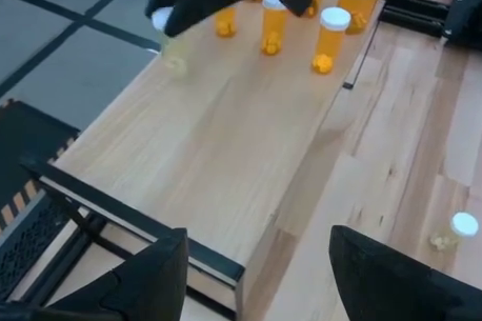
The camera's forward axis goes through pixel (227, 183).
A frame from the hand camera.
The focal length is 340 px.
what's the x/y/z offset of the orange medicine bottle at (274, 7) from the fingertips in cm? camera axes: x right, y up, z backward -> [3.5, 18.9, -21.9]
